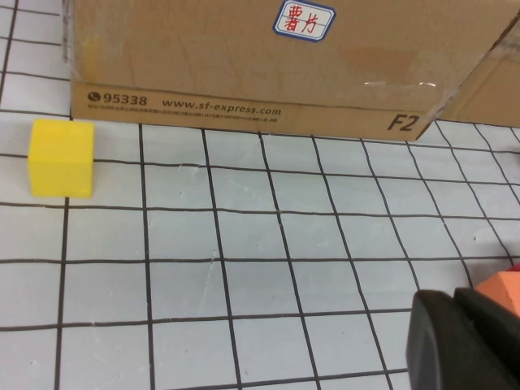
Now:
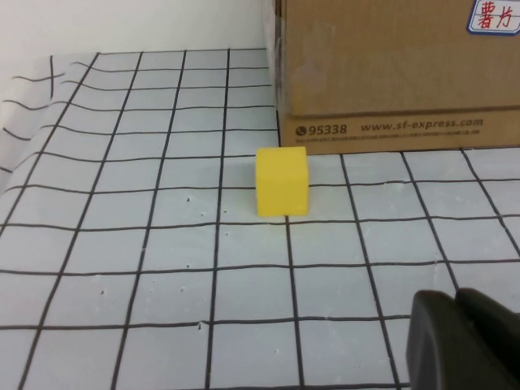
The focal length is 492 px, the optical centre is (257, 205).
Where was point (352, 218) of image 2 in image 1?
[140, 205]
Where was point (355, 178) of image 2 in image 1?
[150, 156]
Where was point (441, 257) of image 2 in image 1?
[218, 255]
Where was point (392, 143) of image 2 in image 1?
[194, 120]
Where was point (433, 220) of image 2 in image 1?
[218, 213]
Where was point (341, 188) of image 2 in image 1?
[134, 166]
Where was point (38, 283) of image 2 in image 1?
out of view
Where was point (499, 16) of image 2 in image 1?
[305, 22]
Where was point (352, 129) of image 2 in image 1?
[152, 102]
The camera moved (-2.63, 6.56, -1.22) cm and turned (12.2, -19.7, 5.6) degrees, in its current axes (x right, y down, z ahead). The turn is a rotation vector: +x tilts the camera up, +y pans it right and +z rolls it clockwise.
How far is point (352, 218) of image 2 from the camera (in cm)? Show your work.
Same point in image 1: (140, 205)
Lens distortion: small
Without the rotation = (140, 205) rotated by (-12.2, 19.7, -5.6) degrees = (317, 314)
Disparity in y = 314 − 218 = 96 px
Pixels from centre = 314 − 205 = 109 px
Depth = (focal length × move down − pixels from centre × move ahead) / disparity = (492 × 6.56 − 109 × (-1.22)) / 96 = (3227.52 − (-132.98)) / 96 = 3360.5 / 96 = 35.0 cm
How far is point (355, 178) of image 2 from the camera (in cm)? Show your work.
Same point in image 1: (150, 156)
Lens distortion: small
Without the rotation = (150, 156) rotated by (-12.2, 19.7, -5.6) degrees = (322, 264)
Disparity in y = 264 − 178 = 86 px
Pixels from centre = 264 − 205 = 59 px
Depth = (focal length × move down − pixels from centre × move ahead) / disparity = (492 × 6.56 − 59 × (-1.22)) / 86 = (3227.52 − (-71.98)) / 86 = 3299.5 / 86 = 38.4 cm
